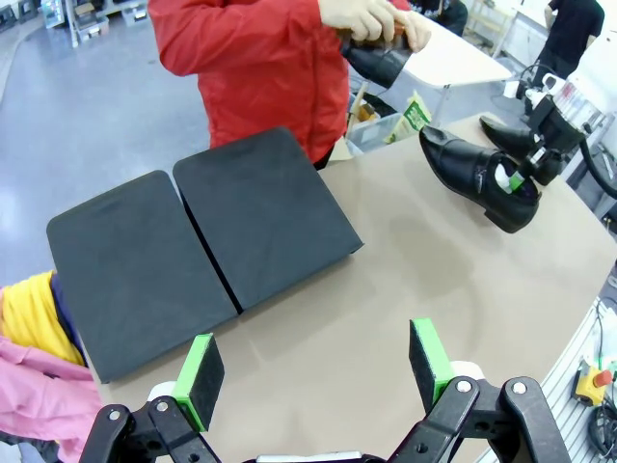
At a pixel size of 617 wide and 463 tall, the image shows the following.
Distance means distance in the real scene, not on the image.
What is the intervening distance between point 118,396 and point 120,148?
1.952 meters

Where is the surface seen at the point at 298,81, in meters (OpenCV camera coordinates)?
(-0.023, -0.304, 0.638)

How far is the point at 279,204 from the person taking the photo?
0.531 meters

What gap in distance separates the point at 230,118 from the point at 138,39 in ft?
10.395

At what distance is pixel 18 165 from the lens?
175.8 centimetres

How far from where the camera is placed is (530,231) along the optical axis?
0.699m

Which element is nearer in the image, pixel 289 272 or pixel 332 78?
pixel 289 272

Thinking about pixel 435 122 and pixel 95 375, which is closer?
pixel 95 375

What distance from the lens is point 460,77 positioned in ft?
3.523

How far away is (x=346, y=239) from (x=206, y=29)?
384 millimetres

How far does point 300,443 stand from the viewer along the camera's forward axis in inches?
16.57

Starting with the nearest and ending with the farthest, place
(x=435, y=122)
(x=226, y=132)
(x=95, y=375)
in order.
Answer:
(x=95, y=375), (x=226, y=132), (x=435, y=122)

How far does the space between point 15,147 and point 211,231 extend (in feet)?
8.292

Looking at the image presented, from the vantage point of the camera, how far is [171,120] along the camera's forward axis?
212.9cm

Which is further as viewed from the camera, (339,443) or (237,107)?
(237,107)

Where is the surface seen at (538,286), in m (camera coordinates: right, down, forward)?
(0.474, 0.104, 0.615)

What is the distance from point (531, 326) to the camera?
0.561m

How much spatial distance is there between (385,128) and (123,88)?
6.599 ft

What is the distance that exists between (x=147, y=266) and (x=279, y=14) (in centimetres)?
39.8

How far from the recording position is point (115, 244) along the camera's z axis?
43.9 centimetres

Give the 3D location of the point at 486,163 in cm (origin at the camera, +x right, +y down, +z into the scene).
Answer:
(31.0, -12.9, 55.3)

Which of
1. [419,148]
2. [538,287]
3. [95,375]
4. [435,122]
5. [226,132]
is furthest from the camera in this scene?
[435,122]

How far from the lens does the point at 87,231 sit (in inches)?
16.95
